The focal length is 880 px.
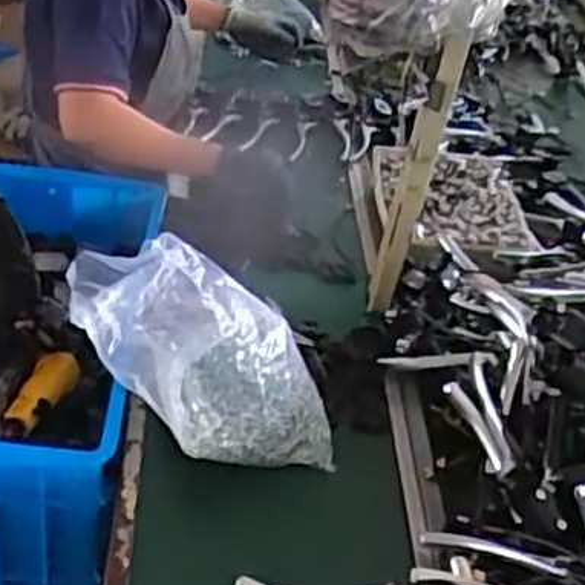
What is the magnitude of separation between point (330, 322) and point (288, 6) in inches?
43.91

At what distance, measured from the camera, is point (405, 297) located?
1108 millimetres

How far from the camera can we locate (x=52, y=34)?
126.0 cm

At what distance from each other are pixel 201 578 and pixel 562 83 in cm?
154.1

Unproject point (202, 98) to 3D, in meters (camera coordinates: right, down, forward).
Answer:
(-0.162, -0.348, 1.568)

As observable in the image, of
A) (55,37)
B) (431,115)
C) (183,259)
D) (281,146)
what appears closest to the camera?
(183,259)

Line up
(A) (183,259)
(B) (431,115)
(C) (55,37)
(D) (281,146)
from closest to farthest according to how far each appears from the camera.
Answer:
(A) (183,259), (B) (431,115), (C) (55,37), (D) (281,146)

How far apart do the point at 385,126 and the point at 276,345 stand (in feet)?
2.707

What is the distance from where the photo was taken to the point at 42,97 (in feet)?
4.476

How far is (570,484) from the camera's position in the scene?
0.835 m

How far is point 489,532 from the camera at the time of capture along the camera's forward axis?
0.853 m

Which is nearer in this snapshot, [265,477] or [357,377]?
[265,477]

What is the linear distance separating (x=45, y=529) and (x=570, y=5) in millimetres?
2004

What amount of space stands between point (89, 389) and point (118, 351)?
0.278 m

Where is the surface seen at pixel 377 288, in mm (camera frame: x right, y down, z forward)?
(105, -5, 1128)

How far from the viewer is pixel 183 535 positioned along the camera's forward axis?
2.802ft

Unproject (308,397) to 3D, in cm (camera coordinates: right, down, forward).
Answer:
(1.6, 10.9, 93.1)

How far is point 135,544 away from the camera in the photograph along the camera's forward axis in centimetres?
83.4

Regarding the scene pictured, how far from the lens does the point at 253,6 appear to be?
208.8 cm

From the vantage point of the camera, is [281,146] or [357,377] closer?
[357,377]

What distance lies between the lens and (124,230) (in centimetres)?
127.5

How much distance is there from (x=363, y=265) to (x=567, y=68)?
3.382ft
